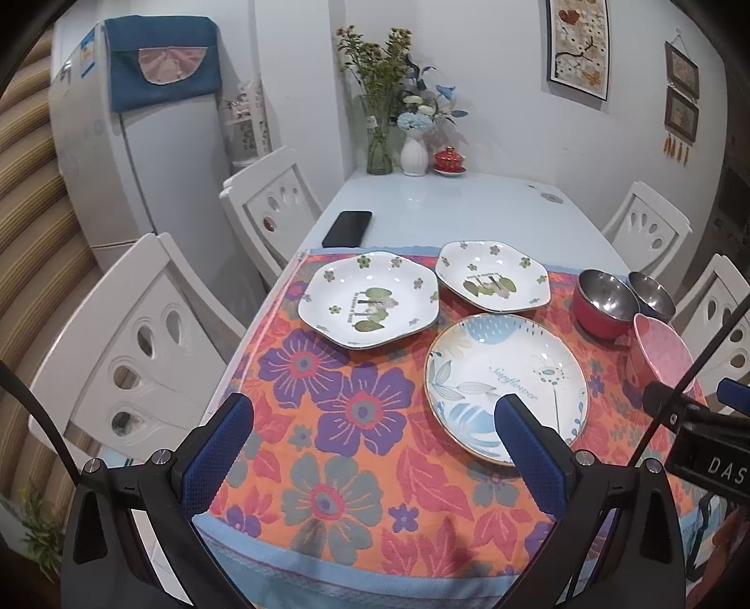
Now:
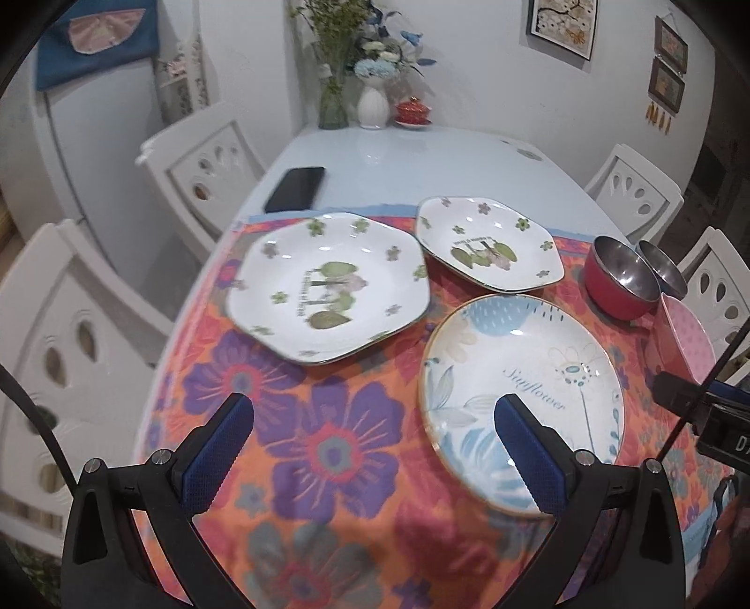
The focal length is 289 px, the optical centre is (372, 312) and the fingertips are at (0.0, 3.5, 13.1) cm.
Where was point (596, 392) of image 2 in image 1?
[567, 389]
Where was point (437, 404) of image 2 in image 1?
[435, 382]
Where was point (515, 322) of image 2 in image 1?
[503, 334]
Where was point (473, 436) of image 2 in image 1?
[460, 407]
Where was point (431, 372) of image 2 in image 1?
[434, 361]
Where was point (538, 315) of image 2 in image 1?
[522, 330]
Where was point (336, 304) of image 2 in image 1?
[375, 316]
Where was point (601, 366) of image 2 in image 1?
[572, 371]
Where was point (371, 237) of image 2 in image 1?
[402, 271]
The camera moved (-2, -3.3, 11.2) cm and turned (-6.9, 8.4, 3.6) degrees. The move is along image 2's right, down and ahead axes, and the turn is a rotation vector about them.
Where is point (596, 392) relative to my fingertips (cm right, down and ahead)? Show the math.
In image 1: (567, 389)
Lens distortion: too large to triangulate
Depth ~ 20.6 cm
Right of the camera ~ 21.5 cm
Down from the camera ~ 7.6 cm
Offset = (right, down, depth) - fingertips = (21.5, 7.6, 20.6) - (0.0, 3.5, 13.1) = (21.5, 4.1, 7.5) cm
If I closed now, would that point be between the fingertips? no
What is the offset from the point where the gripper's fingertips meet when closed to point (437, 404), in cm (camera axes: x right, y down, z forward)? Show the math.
In image 1: (435, 382)
Lens distortion: small
With the camera's turn undone = (435, 382) rotated by (6.9, -8.4, -3.6) degrees = (394, 342)
Shift in y = 342 - 404 = -62 px
Pixels from centre = 342 - 312 = 30 px
Depth = (focal length * move down - pixels from centre * move ahead) / shift = (289 * (-3.3) - 30 * 11.2) / (-62) = (-953.7 - 336) / (-62) = -1289.7 / (-62) = 20.8 cm
Right of the camera ~ 5.0 cm
Down from the camera ~ 7.0 cm
Offset = (right, down, depth) - fingertips = (5.0, 7.0, 20.8) - (0.0, 3.5, 13.1) = (5.0, 3.5, 7.7) cm
If I closed now, would that point be between the fingertips? no
